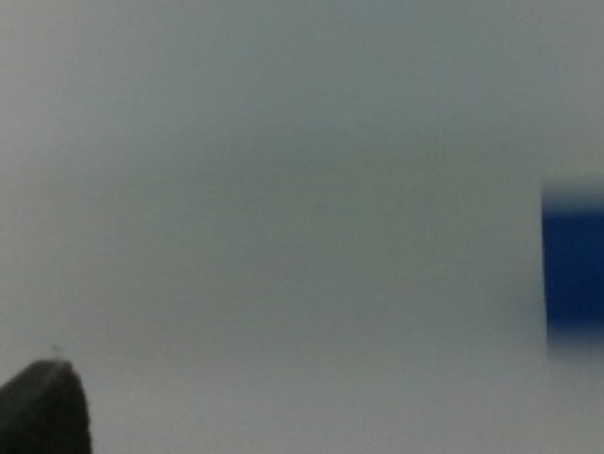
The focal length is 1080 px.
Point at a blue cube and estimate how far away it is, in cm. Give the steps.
Pixel: (602, 254)
Edges: (602, 201), (602, 328)
Size in the image = 328 - 201 = 127 px
Physical size ≈ 5.5 cm
Distance from the camera = focal length * physical size / size in the image = 1080 * 5.5 / 127 = 46.8 cm
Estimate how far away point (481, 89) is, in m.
0.623
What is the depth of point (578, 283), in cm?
45.6
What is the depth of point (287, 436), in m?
0.446
